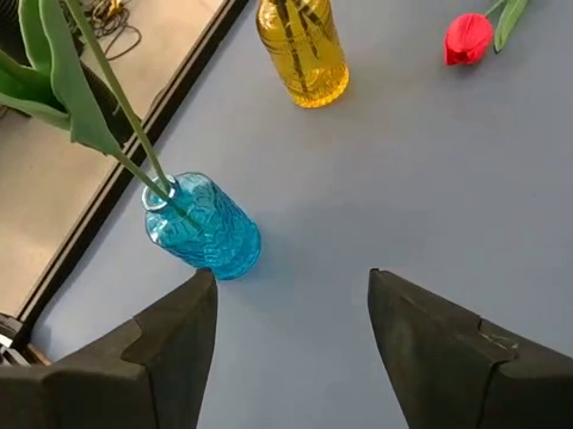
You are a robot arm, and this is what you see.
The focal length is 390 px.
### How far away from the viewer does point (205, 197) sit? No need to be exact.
27 cm

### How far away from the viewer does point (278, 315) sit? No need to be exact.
30 cm

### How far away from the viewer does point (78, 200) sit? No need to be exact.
175 cm

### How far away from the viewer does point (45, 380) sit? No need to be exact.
3 cm

